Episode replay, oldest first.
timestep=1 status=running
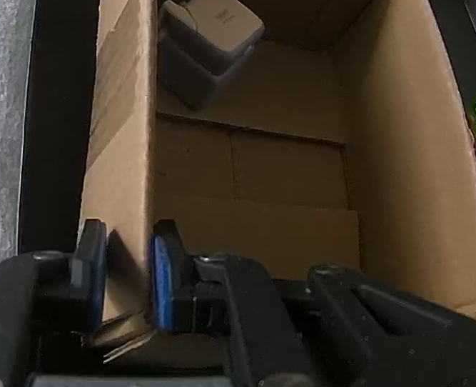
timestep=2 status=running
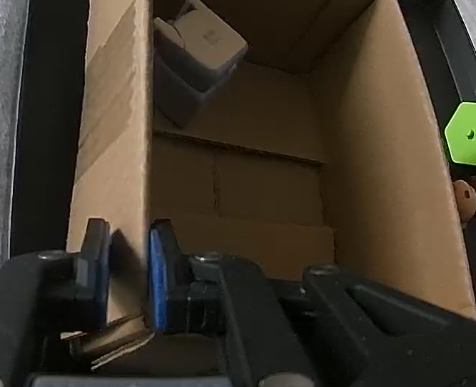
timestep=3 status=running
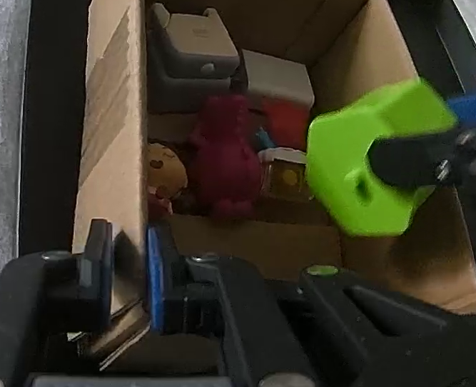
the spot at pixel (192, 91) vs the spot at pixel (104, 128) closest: The spot at pixel (104, 128)
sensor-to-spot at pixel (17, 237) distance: 22 centimetres
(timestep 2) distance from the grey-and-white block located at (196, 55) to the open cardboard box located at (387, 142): 11 centimetres
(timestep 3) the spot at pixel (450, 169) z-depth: 16 centimetres
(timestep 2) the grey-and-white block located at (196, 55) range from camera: 26 centimetres
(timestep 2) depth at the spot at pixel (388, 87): 28 centimetres
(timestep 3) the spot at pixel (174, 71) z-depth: 27 centimetres
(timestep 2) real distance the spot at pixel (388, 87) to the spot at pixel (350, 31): 5 centimetres
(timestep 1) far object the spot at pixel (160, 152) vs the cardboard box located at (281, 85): The cardboard box located at (281, 85)
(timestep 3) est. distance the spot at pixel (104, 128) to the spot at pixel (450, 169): 13 centimetres
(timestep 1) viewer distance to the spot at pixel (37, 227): 22 centimetres
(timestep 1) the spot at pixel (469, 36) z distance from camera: 47 centimetres
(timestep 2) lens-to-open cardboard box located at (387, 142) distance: 28 centimetres
